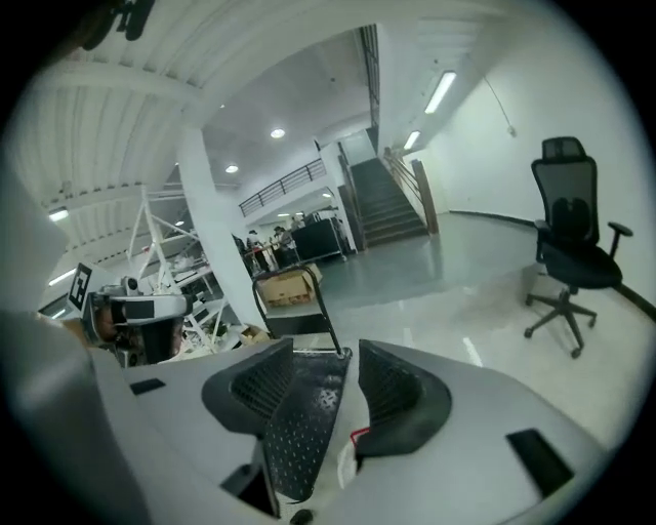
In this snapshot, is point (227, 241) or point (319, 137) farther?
point (319, 137)

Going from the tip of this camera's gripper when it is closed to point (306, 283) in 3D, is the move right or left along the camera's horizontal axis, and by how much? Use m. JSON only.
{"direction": "left", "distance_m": 0.172}

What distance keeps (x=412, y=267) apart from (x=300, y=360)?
4.679ft

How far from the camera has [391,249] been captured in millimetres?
2388

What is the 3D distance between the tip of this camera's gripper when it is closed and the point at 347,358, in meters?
1.000

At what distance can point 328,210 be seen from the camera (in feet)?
10.018

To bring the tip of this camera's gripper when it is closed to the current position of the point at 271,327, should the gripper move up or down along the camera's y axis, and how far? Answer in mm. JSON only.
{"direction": "down", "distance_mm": 393}

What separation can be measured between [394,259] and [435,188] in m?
3.609

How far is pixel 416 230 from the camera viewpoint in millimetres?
2583

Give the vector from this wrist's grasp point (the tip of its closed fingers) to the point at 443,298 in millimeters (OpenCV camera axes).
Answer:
(896, 186, 872)

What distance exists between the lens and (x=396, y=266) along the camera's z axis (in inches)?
68.69

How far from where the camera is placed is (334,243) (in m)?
2.609

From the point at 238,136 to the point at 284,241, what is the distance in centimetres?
503.7

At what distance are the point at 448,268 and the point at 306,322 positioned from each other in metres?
1.369

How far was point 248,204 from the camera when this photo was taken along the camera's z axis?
7.658m

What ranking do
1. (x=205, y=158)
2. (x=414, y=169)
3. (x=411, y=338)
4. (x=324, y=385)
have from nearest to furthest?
(x=324, y=385) < (x=411, y=338) < (x=205, y=158) < (x=414, y=169)

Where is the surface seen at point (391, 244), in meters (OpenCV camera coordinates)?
(1.202, -0.400, 2.640)

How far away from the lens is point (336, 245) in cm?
261.1

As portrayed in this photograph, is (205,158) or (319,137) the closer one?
(205,158)

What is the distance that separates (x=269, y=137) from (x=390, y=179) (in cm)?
523.5

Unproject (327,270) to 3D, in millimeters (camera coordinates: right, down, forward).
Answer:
(55, 54, 2476)

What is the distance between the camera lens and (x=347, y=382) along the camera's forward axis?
0.792m

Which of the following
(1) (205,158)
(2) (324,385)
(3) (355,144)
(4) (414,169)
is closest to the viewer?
(2) (324,385)

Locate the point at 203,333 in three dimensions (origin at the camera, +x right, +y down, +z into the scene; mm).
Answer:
(-1133, 629, 1178)

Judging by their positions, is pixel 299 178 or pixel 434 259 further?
pixel 299 178

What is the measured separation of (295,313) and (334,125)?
7.829 m

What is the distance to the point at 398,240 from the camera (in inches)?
107.93
